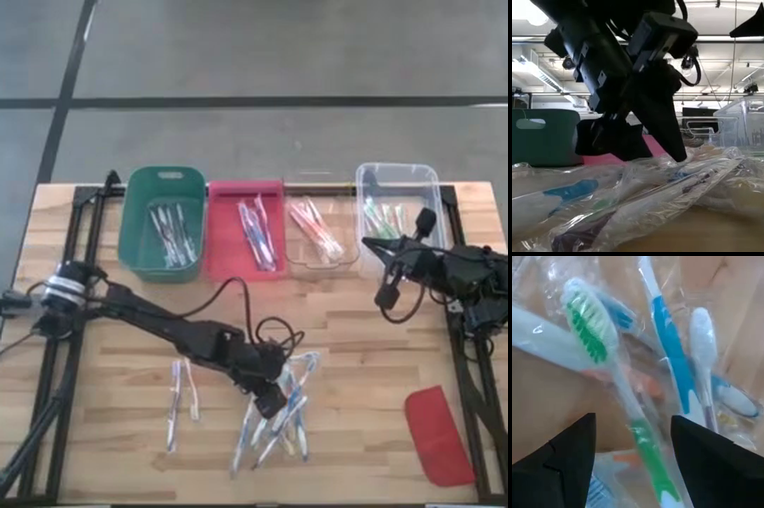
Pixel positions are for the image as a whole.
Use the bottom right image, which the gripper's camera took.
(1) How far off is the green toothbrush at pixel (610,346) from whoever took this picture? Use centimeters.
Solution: Approximately 8.2 centimeters
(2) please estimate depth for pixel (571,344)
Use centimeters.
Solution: Approximately 8.7 centimeters
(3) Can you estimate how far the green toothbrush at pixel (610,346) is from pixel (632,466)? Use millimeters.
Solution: Approximately 71 millimeters
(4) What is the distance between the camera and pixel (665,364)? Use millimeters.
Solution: Approximately 116 millimeters
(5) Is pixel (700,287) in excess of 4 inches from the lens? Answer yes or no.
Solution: Yes
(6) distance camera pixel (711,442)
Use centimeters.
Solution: Approximately 7.8 centimeters
